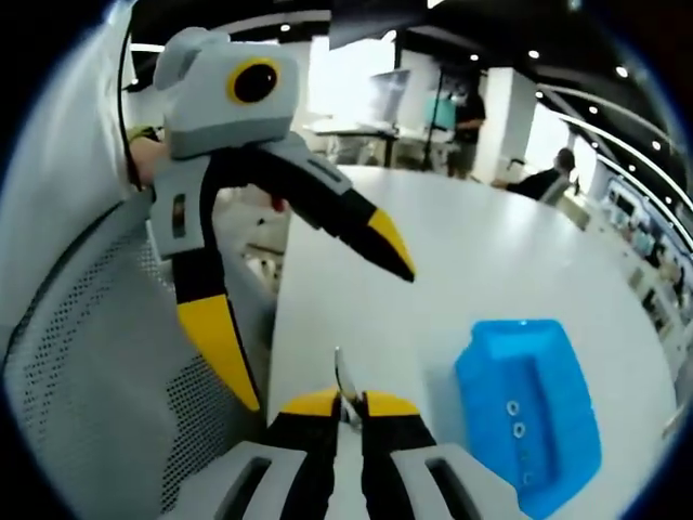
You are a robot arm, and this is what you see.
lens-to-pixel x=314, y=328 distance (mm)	211
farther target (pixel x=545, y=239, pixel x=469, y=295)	pixel x=545, y=239
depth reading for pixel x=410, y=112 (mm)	3085
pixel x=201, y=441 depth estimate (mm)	117
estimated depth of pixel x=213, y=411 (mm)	143
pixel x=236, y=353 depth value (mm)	87
